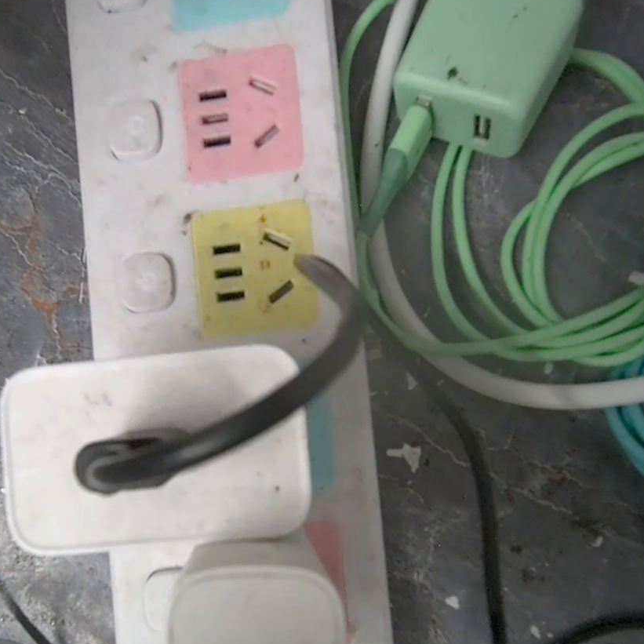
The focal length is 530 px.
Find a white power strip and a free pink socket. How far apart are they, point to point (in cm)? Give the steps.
White power strip: pixel (169, 130), depth ≈ 15.2 cm
Free pink socket: pixel (241, 100), depth ≈ 15.0 cm
Gap across the image ≈ 2.2 cm
Depth gap = 15.2 - 15.0 = 0.2 cm
Straight-line distance = √(gap across the image² + depth gap²) = √(2.2² + 0.2²) = 2.2 cm
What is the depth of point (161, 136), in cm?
15.2
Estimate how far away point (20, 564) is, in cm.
18.4
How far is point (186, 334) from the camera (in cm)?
15.0
